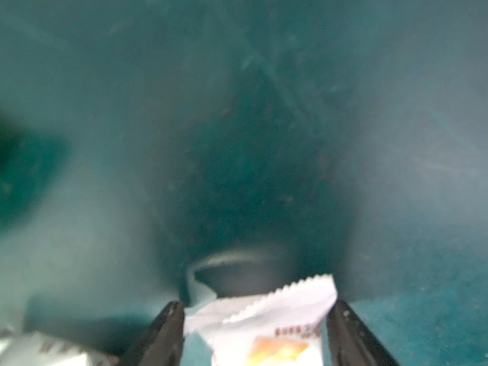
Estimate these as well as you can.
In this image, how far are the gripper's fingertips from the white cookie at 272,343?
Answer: around 1.2 cm
